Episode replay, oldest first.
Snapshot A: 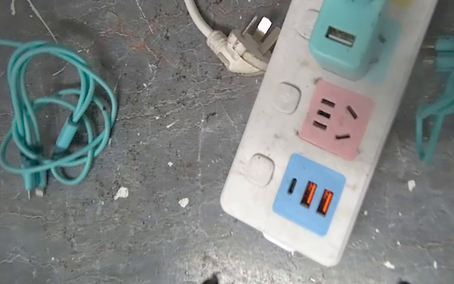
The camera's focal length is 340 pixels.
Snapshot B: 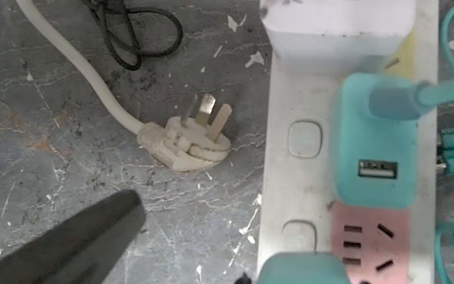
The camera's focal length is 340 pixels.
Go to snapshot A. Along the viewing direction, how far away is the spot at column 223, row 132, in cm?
24.8 cm

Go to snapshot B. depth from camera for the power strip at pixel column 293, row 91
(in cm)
15.5 cm

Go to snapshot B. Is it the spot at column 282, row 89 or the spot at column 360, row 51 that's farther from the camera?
the spot at column 282, row 89

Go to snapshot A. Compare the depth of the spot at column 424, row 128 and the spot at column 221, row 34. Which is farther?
the spot at column 221, row 34

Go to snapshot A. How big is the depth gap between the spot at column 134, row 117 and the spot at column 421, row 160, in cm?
9.2 cm

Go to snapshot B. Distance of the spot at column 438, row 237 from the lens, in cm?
15.6 cm

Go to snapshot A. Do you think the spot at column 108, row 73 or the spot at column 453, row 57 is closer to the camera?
the spot at column 453, row 57

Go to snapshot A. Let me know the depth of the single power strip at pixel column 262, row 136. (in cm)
20.3 cm

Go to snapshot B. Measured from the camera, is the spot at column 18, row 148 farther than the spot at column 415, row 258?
yes

